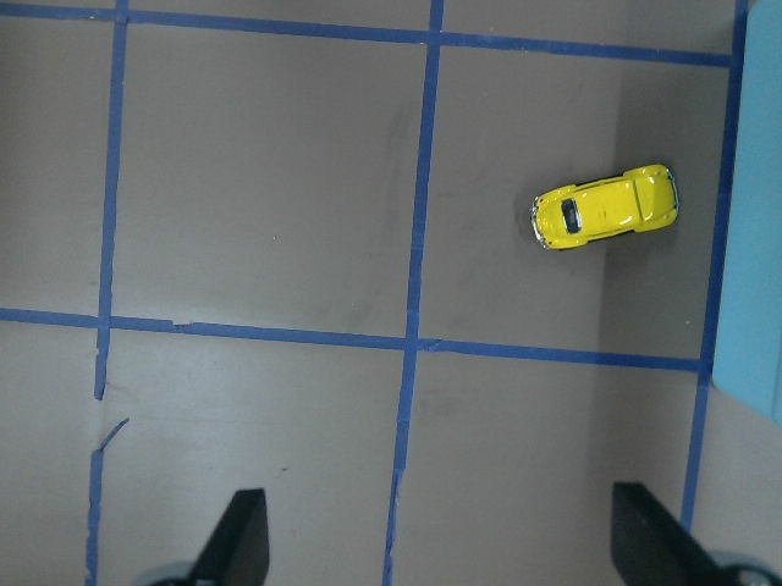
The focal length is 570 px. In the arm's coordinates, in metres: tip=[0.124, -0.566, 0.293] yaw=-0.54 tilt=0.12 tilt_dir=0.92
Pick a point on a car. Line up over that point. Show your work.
Car: pixel (637, 200)
Spot straight below the gripper: (405, 368)
Error right in the image ≈ 0.173 m
Error up in the image ≈ 0.126 m
Image right, in the arm's axes = (cos(yaw), sin(yaw)) = (cos(-0.54), sin(-0.54)) = (0.858, -0.514)
Image up, in the arm's axes = (-sin(yaw), cos(yaw)) = (0.514, 0.858)
Move = error right · image right + error up · image up = 0.173 · (0.858, -0.514) + 0.126 · (0.514, 0.858) = (0.213, 0.019) m
New position = tip + move = (0.124, -0.566) + (0.213, 0.019) = (0.337, -0.547) m
Length of the move = √(0.213² + 0.019²) = 0.214 m
Lined up already (within 0.02 m)? 0.214 ≥ 0.02, so no
